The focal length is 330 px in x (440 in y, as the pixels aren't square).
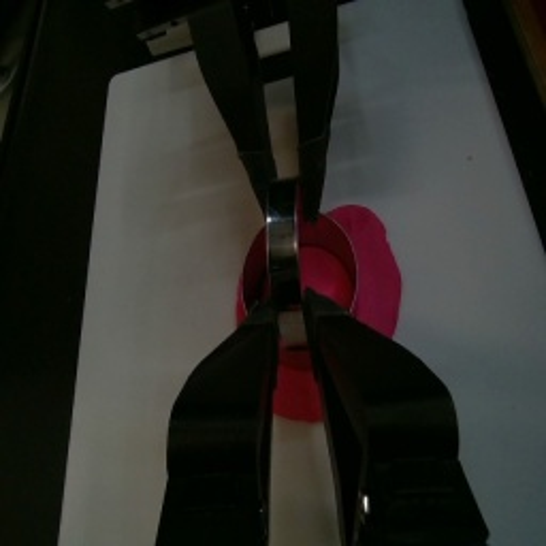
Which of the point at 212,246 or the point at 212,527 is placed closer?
the point at 212,527

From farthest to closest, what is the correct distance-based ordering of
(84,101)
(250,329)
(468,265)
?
(84,101)
(468,265)
(250,329)

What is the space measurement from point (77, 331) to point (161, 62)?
0.599ft

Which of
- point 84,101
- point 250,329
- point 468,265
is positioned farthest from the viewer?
point 84,101

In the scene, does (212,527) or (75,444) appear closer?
(212,527)

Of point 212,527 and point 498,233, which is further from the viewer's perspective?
point 498,233

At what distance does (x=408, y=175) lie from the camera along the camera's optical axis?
0.672 ft

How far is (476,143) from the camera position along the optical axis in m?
0.20

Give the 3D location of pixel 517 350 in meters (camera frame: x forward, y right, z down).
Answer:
(0.163, 0.121, 0.028)

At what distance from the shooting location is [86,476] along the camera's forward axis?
0.629 ft

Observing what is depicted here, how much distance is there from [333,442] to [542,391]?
118mm

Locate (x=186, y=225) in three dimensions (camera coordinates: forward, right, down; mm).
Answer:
(230, -58, -25)

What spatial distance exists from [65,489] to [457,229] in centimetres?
25.2

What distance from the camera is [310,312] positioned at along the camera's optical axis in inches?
4.86

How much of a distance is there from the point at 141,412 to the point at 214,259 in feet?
0.27

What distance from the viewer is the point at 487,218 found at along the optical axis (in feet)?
0.61

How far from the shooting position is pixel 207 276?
214 mm

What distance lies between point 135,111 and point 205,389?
0.25 meters

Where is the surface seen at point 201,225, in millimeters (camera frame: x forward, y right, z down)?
(227, -47, -25)

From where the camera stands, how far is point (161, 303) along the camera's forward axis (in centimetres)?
21.6

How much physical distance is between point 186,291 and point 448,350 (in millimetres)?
153

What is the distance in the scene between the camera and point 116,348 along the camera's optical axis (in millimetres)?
213

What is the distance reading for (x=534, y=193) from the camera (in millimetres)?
185
